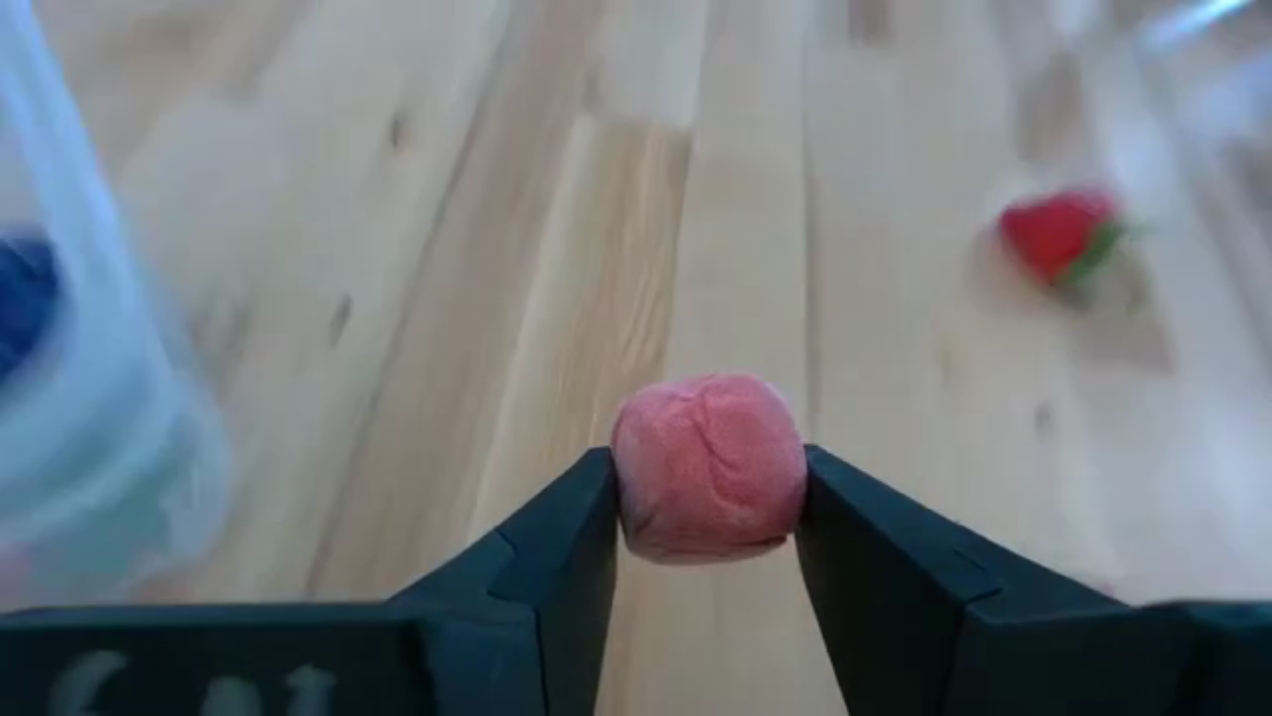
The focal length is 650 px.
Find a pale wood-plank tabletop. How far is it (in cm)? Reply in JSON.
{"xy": [420, 261], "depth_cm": 19.7}
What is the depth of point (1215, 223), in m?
0.259
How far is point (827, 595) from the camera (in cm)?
8.9
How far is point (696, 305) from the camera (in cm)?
20.3
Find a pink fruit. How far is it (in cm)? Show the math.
Position in the image: (710, 468)
Opposite edges: (697, 378), (724, 561)
Size in pixels = sqrt((724 - 697)^2 + (561 - 378)^2) = 185 px
True size ≈ 2.8 cm
Depth = focal length * true size / size in pixels = 650 * 2.8 / 185 = 9.8 cm
